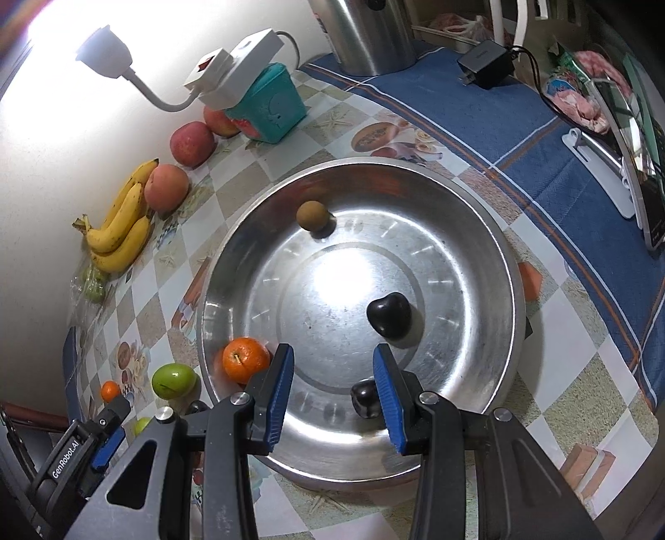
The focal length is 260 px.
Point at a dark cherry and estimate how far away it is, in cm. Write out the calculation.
Location: (389, 314)
Endpoints: (382, 297), (400, 338)
Apparent size = √((400 − 382)² + (338 − 297)²) = 45 px
Physical size ≈ 2.8 cm
Distance = focal length × physical size ÷ apparent size = 260 × 2.8 ÷ 45 = 16.2 cm
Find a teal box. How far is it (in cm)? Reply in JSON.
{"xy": [271, 107], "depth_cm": 22.8}
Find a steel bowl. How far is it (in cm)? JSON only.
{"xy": [412, 233], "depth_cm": 17.9}
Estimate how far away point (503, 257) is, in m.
0.123
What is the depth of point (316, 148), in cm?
24.3
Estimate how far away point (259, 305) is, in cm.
20.8
